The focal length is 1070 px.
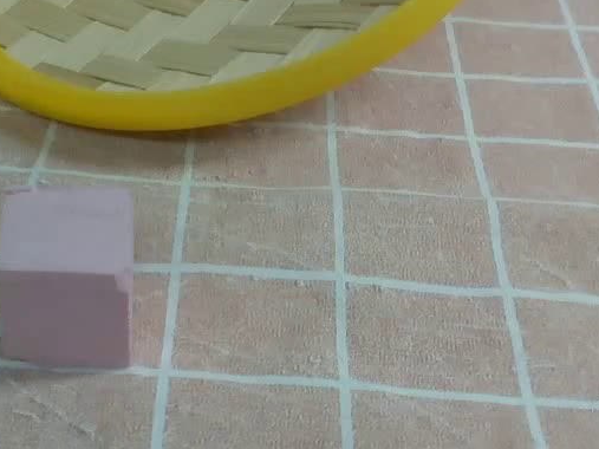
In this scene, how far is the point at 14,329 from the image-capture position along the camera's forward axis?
26.9 cm

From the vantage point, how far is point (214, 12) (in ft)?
1.306

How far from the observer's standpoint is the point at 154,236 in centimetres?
32.1

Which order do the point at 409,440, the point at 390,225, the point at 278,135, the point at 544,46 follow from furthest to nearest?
the point at 544,46, the point at 278,135, the point at 390,225, the point at 409,440

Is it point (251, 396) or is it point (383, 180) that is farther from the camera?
point (383, 180)

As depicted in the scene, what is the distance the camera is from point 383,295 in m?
0.311

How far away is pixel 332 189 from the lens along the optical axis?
1.136ft

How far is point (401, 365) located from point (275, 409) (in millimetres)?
38

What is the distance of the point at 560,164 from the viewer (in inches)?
14.52

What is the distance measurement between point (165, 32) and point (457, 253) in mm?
139

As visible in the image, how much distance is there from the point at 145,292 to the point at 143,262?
13 mm

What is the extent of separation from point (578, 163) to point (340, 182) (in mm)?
81

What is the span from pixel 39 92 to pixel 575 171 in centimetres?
17.9

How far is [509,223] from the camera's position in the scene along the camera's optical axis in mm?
343

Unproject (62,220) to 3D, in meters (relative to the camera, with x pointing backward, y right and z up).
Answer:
(-0.270, -0.061, 0.001)

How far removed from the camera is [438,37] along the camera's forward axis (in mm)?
427

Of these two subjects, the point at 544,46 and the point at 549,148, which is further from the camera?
the point at 544,46

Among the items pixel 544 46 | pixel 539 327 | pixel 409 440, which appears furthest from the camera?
pixel 544 46

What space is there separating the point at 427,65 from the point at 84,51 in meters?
0.127

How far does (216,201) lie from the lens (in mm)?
336

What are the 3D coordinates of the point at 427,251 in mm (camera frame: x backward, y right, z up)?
(-328, 38, -8)

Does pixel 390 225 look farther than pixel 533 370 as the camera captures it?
Yes

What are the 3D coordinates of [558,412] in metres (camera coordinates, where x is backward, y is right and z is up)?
(-0.285, 0.066, -0.049)
